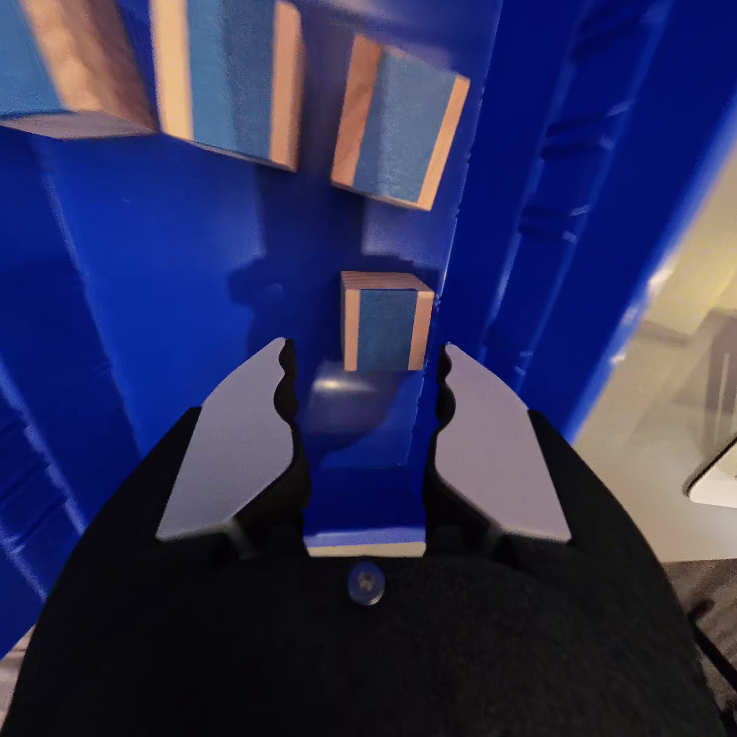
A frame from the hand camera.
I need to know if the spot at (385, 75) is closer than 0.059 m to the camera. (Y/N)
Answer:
N
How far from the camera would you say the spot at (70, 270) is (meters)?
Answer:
about 0.143 m
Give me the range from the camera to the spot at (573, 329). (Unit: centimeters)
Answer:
about 9.5 cm
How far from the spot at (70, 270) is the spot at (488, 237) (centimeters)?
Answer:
about 19.0 cm
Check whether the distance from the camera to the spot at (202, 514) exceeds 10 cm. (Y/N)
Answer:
N
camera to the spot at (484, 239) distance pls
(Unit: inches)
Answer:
about 5.3 in
